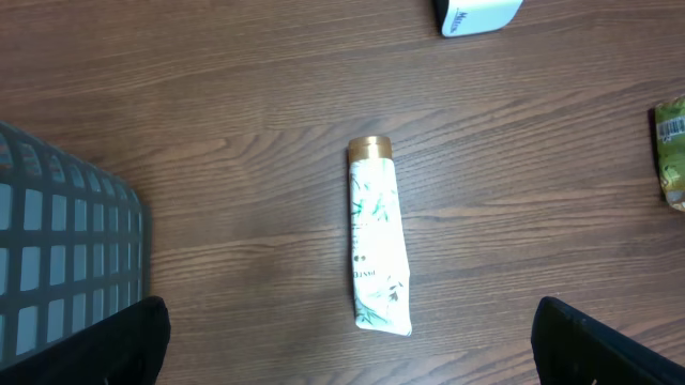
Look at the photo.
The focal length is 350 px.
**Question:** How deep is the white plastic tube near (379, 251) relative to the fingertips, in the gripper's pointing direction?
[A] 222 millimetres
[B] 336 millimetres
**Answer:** A

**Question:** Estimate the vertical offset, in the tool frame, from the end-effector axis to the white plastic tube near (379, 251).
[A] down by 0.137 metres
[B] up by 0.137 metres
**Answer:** A

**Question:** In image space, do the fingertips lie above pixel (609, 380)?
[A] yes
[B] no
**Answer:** A

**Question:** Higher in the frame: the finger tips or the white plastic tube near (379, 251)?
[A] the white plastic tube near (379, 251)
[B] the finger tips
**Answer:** A

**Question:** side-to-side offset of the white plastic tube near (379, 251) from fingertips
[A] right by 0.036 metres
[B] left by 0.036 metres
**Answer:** A

